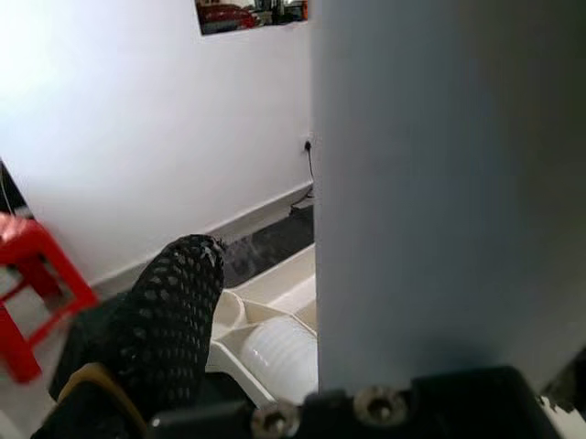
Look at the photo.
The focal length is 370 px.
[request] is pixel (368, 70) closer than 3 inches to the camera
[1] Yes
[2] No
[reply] 1
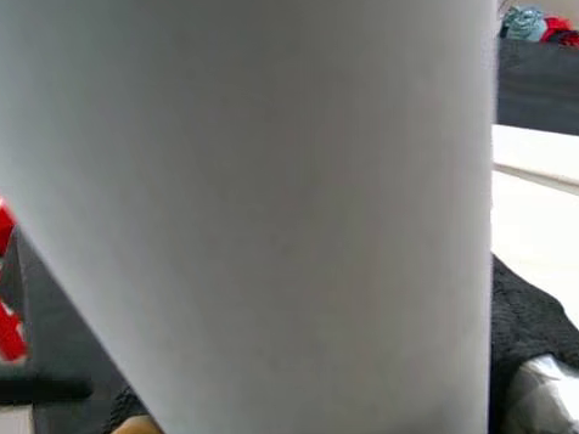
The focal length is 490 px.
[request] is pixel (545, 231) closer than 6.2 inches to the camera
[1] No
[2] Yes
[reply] 1
